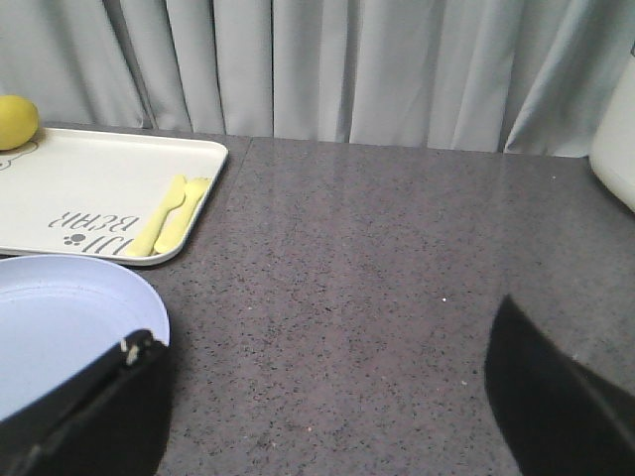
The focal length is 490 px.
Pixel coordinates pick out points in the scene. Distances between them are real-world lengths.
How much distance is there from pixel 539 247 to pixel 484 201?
9.7 centimetres

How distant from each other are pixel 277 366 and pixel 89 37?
53.2 centimetres

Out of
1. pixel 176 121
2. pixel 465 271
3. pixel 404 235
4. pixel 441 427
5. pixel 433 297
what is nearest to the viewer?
pixel 441 427

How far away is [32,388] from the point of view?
1.123 feet

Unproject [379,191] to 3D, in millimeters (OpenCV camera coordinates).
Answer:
(81, -43, 602)

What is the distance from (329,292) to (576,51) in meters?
0.484

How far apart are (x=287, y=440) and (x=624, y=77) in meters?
0.551

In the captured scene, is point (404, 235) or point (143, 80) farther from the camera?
point (143, 80)

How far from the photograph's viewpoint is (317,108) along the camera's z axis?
70.3cm

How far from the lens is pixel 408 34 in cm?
62.9

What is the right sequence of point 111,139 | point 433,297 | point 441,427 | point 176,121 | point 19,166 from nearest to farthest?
point 441,427 → point 433,297 → point 19,166 → point 111,139 → point 176,121

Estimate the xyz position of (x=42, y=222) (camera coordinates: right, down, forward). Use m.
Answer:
(-0.280, -0.004, 0.506)

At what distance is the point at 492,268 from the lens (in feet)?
1.592

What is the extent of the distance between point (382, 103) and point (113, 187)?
14.54 inches

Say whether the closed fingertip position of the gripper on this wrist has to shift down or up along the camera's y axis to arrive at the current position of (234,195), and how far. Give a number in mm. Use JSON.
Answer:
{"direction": "up", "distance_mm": 68}

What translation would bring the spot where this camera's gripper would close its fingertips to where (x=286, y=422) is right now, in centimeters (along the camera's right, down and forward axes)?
(-2.2, 10.0, 21.4)

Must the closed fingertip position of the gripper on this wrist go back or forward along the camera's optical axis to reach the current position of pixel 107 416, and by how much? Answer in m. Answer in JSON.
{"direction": "back", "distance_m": 0.028}

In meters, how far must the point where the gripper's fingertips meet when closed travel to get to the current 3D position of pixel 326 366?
0.266

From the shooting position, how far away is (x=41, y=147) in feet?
2.120

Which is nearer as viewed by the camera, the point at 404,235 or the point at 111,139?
the point at 404,235

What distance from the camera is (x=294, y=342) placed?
0.390 meters

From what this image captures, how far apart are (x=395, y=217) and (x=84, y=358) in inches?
13.41

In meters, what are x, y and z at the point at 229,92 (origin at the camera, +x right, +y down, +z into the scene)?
(-0.119, -0.189, 0.690)

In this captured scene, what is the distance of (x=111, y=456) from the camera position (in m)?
0.090

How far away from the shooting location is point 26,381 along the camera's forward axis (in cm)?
34.7

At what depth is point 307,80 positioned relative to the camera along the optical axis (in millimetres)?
677
